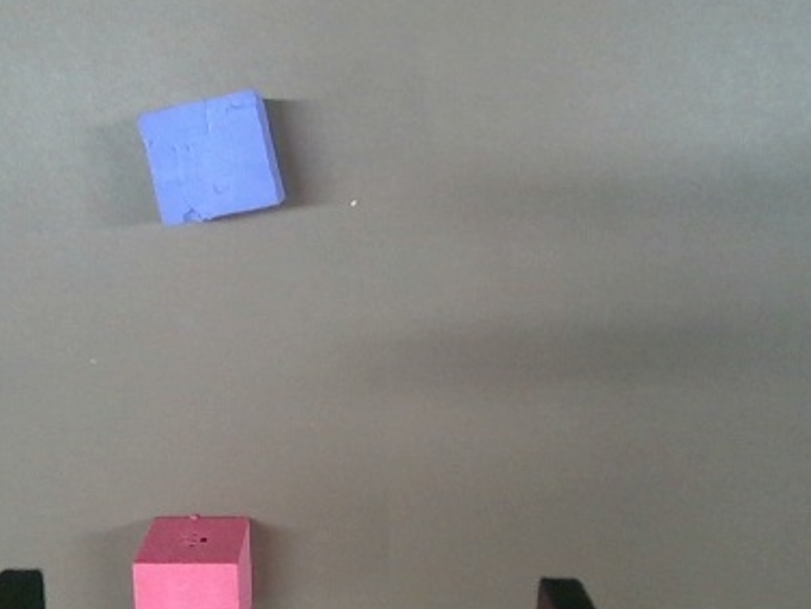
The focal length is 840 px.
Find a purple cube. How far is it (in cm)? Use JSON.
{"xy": [211, 153], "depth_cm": 42.7}
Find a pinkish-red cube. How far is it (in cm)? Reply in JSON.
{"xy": [192, 569], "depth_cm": 46.9}
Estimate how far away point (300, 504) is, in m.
0.525
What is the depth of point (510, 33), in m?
0.472
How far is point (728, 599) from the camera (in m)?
0.541
